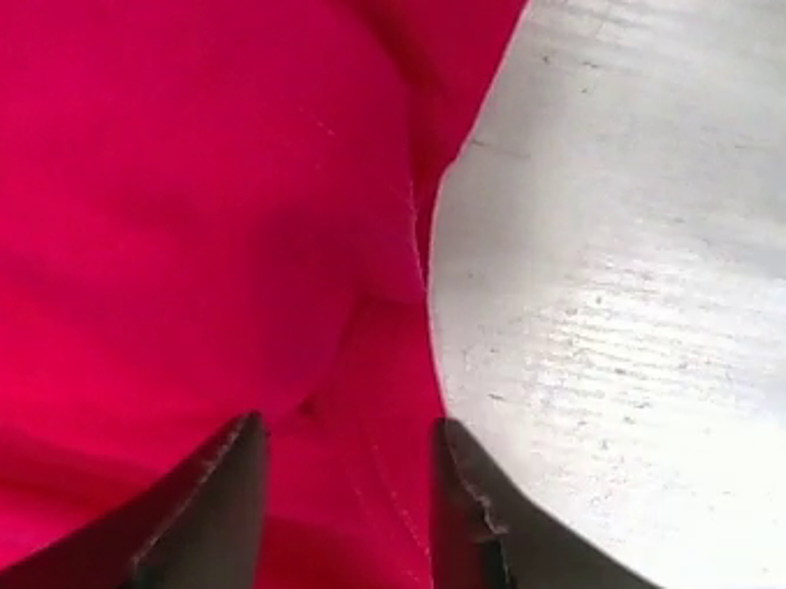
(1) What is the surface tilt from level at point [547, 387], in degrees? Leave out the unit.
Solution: 0
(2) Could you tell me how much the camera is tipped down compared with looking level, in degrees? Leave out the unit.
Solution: 71
